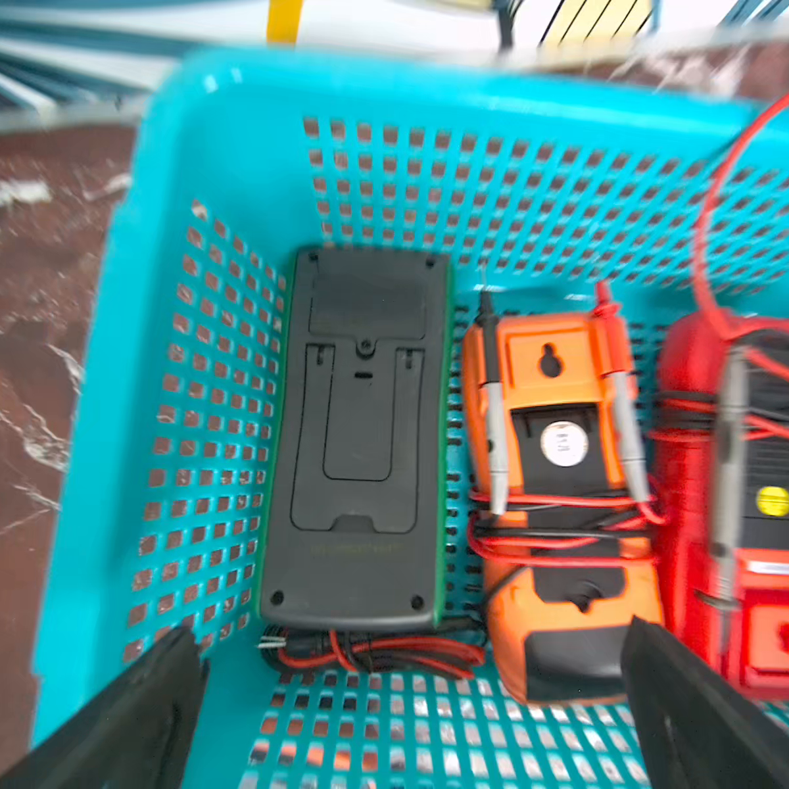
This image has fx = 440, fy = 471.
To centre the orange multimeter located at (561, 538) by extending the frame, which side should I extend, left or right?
right

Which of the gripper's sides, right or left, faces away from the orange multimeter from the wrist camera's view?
left

